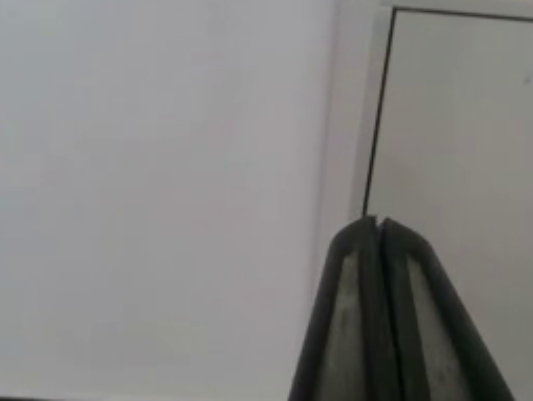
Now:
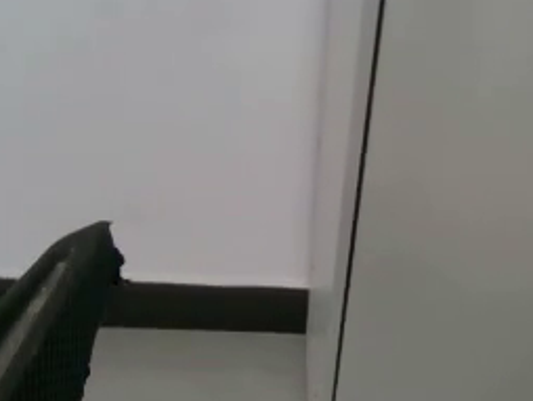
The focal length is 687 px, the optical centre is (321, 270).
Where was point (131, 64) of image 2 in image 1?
[157, 256]
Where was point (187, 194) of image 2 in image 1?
[198, 343]
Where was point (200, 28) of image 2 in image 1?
[214, 233]
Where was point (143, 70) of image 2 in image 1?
[167, 260]
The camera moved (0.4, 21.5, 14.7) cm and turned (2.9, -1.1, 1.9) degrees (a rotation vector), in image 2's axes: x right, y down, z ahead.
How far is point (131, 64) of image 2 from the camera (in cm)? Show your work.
Same point in image 1: (157, 256)
Lens distortion: small
With the camera's turn undone = (157, 256) rotated by (-2.9, 1.1, -1.9) degrees = (171, 296)
Parallax in y = 296 - 64 = 232 px
Pixels from centre = 296 - 270 = 26 px
Depth = (focal length * move down - pixels from centre * move ahead) / parallax = (687 * 21.5 - 26 * 14.7) / 232 = (14770.5 - 382.2) / 232 = 14388.3 / 232 = 62.0 cm
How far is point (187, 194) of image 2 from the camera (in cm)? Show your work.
Same point in image 1: (198, 343)
Lens distortion: small
With the camera's turn undone = (198, 343) rotated by (-2.9, 1.1, -1.9) degrees = (214, 382)
Parallax in y = 382 - 194 = 188 px
Pixels from centre = 382 - 270 = 112 px
Depth = (focal length * move down - pixels from centre * move ahead) / parallax = (687 * 21.5 - 112 * 14.7) / 188 = (14770.5 - 1646.4) / 188 = 13124.1 / 188 = 69.8 cm
